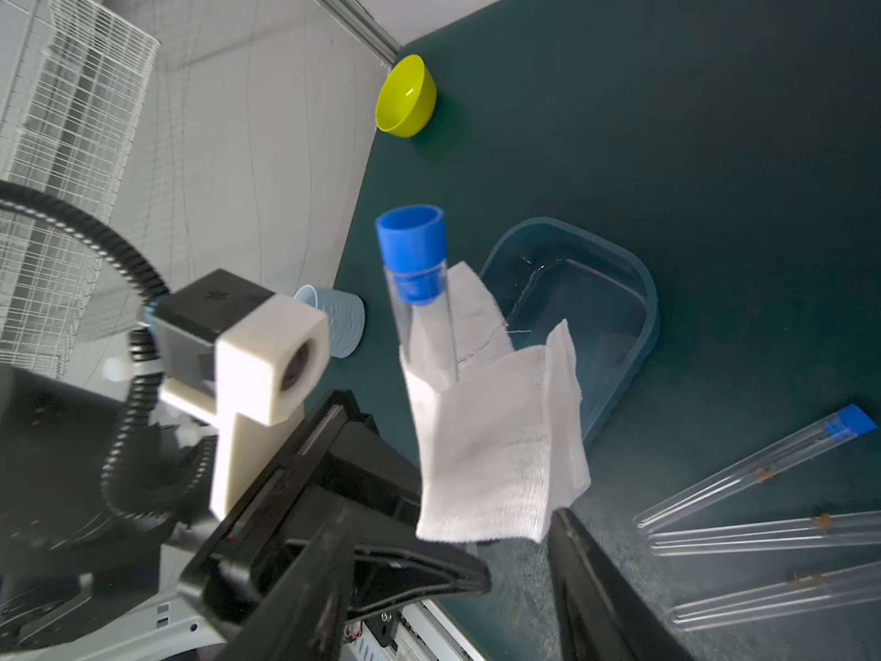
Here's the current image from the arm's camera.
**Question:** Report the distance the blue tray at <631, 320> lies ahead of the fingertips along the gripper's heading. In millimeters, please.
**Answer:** Around 232 mm.

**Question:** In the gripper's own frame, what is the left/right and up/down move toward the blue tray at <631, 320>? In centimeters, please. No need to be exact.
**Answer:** Right 16 cm, down 6 cm.

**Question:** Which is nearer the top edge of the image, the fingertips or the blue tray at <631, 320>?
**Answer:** The blue tray at <631, 320>.

